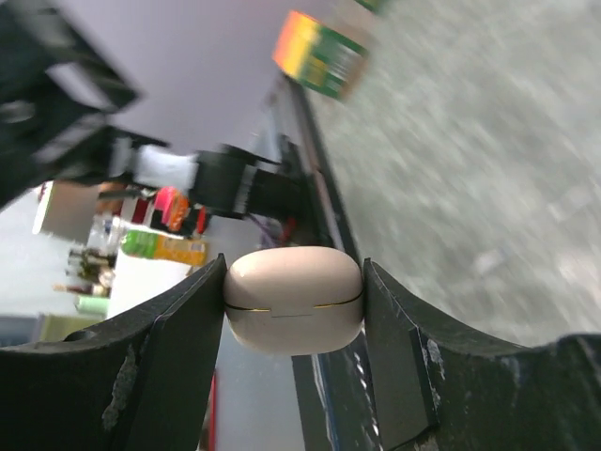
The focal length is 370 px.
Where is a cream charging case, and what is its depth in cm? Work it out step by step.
Position in the image: (293, 298)
Edge pixels: (225, 300), (361, 300)
Apparent span = 361 - 225 = 136 px
Physical span: about 4.9 cm
Depth = focal length * physical span / apparent span = 370 * 4.9 / 136 = 13.3 cm
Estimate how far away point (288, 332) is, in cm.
13.0
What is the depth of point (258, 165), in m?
0.476
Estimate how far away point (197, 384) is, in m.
0.106
